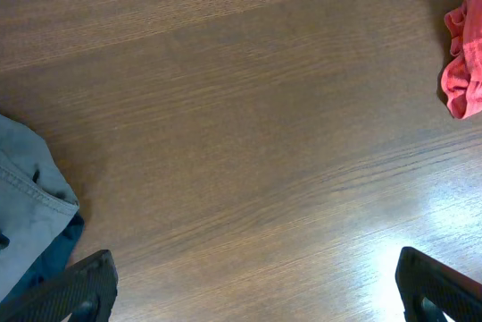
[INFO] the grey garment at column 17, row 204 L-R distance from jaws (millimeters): left: 240
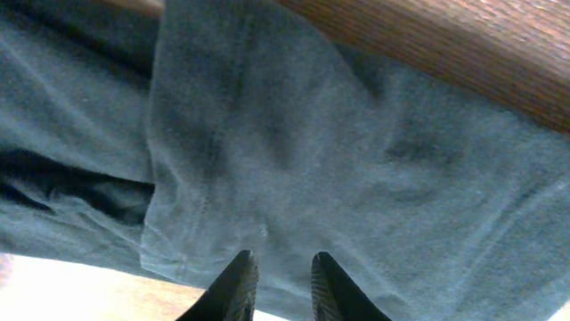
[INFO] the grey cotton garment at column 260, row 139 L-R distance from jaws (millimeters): left: 11
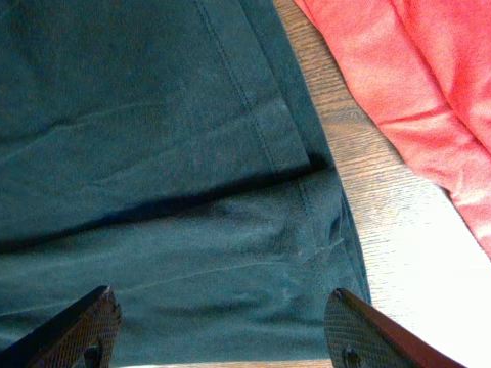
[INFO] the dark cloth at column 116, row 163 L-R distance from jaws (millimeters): left: 77
